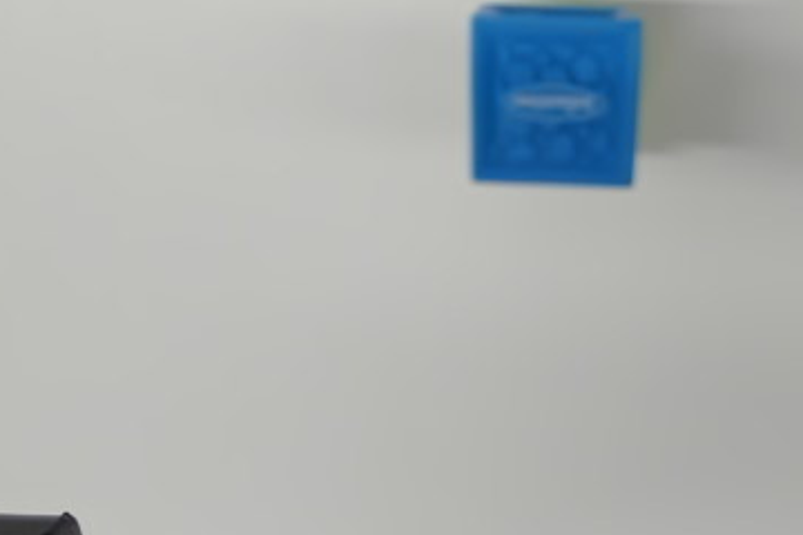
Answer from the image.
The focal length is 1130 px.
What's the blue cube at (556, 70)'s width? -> 5.2 centimeters
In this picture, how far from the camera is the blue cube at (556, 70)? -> 35.7 centimeters
